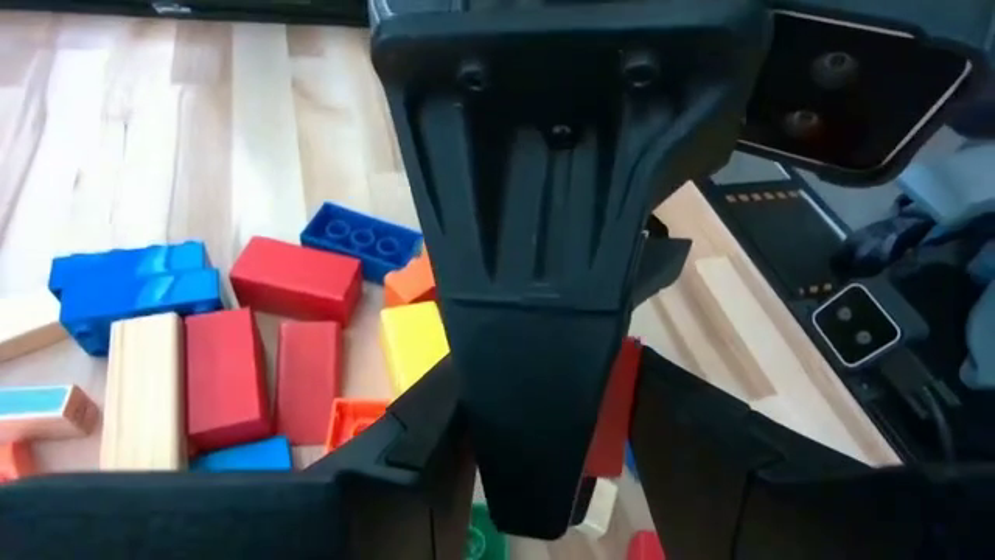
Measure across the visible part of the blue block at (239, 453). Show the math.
True size ~ 3.3 cm
Edges: (209, 453), (289, 453)
Size in the image = 289 - 209 = 80 px
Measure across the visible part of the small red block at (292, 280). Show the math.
True size ~ 6.4 cm
Edges: (233, 267), (358, 295)
Size in the image = sqrt((358 - 233)**2 + (295 - 267)**2) = 128 px
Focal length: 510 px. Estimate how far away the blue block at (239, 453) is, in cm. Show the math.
Depth = focal length * true size / size in the image = 510 * 3.3 / 80 = 21.0 cm
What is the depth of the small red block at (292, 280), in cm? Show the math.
Depth = focal length * true size / size in the image = 510 * 6.4 / 128 = 25.5 cm
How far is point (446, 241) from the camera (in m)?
0.079
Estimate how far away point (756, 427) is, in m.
0.069
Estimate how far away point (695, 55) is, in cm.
6.9
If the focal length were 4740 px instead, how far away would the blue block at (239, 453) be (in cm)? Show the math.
Depth = focal length * true size / size in the image = 4740 * 3.3 / 80 = 195.5 cm
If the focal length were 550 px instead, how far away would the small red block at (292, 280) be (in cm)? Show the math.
Depth = focal length * true size / size in the image = 550 * 6.4 / 128 = 27.5 cm
